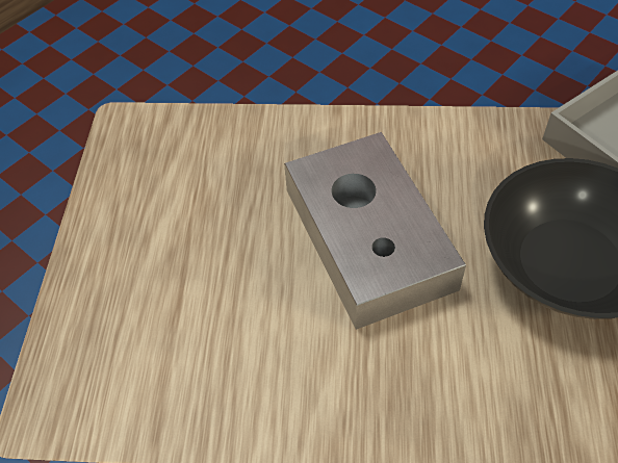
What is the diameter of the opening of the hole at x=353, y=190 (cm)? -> About 2.8 cm.
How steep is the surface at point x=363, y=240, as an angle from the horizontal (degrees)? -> About 0 degrees.
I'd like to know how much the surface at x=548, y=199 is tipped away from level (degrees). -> About 46 degrees.
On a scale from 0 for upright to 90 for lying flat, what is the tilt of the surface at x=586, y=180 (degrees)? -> About 32 degrees.
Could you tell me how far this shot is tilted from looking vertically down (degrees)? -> About 36 degrees.
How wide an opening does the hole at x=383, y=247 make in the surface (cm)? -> About 1.4 cm.
